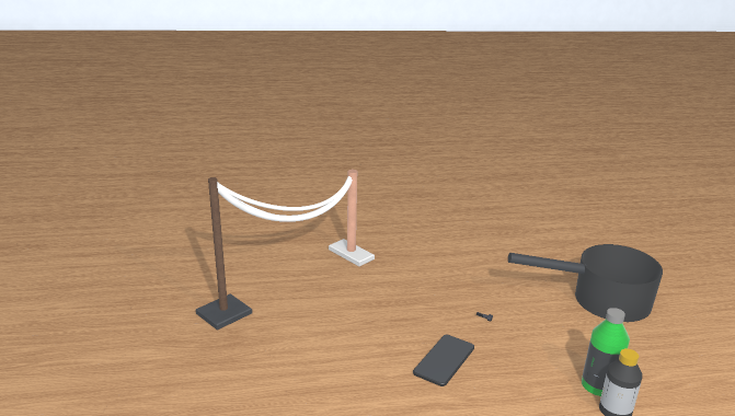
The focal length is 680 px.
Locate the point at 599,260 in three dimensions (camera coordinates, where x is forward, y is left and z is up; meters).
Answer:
(1.541, -0.531, -0.119)

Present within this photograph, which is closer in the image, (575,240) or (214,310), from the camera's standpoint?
(214,310)

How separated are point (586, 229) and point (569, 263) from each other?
0.395 meters

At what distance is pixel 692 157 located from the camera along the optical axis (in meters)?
2.291

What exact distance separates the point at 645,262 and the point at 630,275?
2.15 inches

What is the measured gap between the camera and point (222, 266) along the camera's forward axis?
4.457 feet

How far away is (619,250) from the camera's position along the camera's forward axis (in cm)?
152.9

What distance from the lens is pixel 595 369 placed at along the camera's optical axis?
1199 mm

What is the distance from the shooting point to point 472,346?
1324 mm

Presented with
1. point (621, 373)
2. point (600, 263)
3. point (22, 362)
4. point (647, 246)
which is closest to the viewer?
point (621, 373)

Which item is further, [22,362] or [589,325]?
[589,325]

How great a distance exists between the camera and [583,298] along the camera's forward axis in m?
1.461

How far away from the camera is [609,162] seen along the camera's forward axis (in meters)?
2.226

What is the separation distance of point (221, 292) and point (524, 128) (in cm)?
149.0

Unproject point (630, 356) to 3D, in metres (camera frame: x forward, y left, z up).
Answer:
(1.124, -0.440, -0.248)

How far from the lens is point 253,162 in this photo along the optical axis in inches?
84.31

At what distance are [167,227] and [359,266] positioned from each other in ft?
1.709
